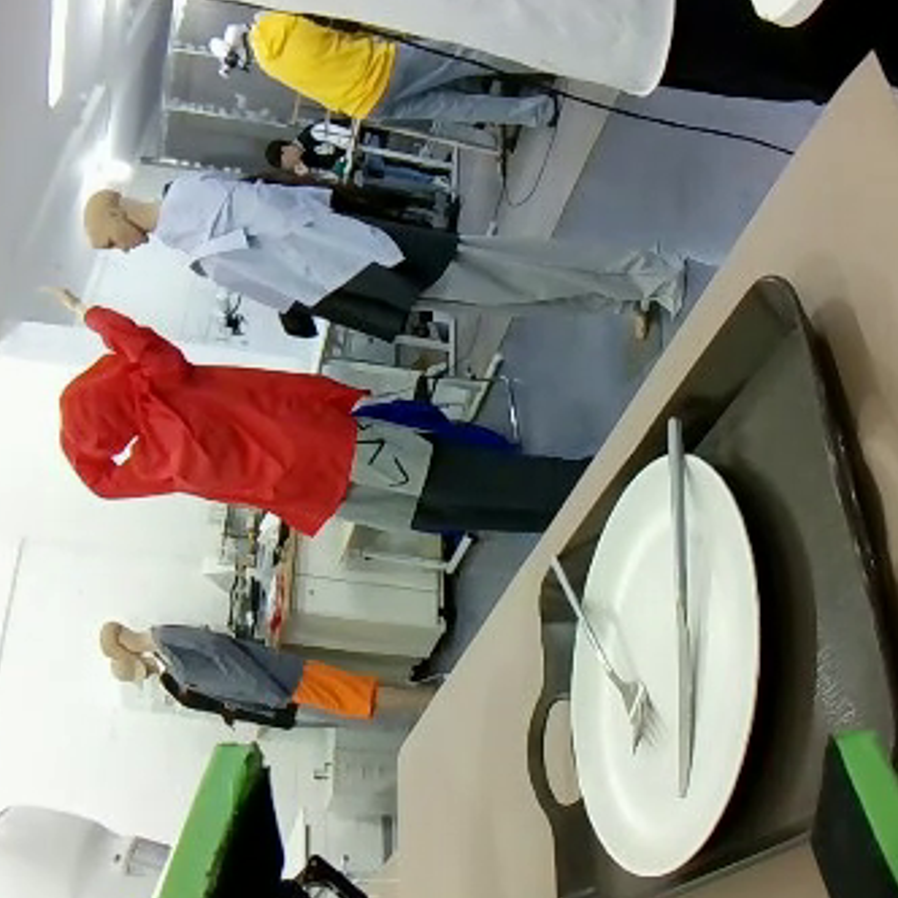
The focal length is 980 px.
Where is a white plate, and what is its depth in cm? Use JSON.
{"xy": [650, 826], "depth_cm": 57.3}
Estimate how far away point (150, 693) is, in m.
5.143
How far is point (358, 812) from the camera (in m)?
5.169
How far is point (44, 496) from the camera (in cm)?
518.6
